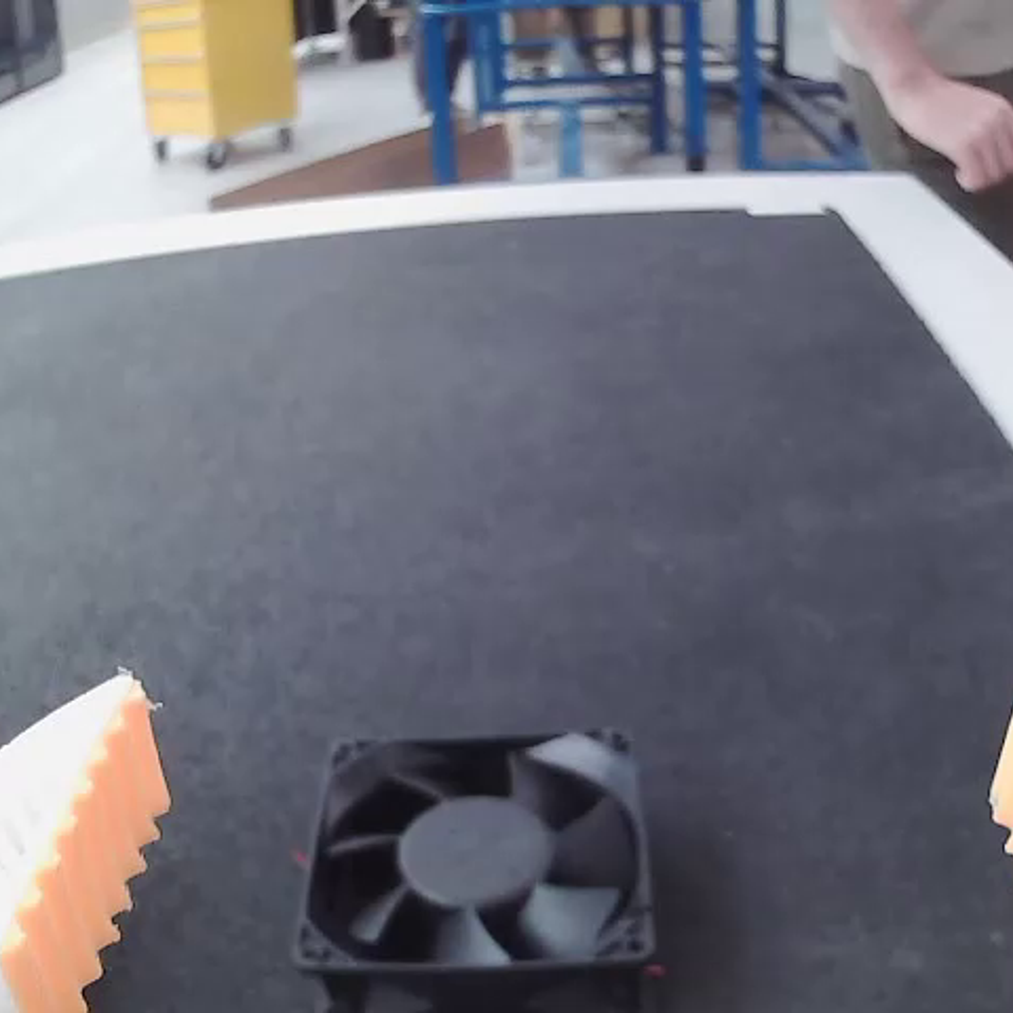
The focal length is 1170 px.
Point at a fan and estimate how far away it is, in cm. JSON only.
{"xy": [478, 855], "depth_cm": 30.3}
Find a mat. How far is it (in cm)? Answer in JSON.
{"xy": [507, 425], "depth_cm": 60.4}
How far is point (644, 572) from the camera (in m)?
0.480
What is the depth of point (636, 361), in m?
0.669
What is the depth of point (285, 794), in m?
0.374
